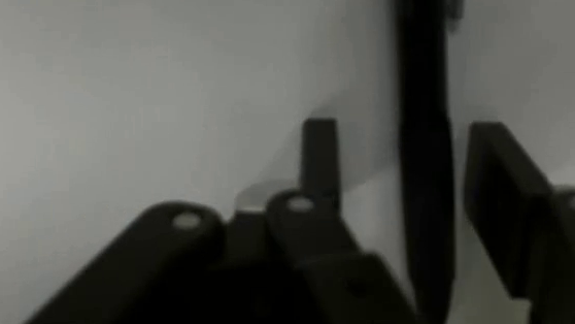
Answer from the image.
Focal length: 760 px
Give me the range from the camera to the spot at (290, 162). Use inches.
6.8 inches.
Say the depth of the spot at (335, 153). Use inches.
5.8 inches.
Could you work out the distance between the spot at (565, 259) and the spot at (335, 153), in inches?
1.8 inches.
What's the 3D distance the spot at (519, 109) to the spot at (466, 305), in inches?
2.1 inches.
Depth comparison between the spot at (466, 305) and the spot at (495, 11): which is farther?
The spot at (466, 305).
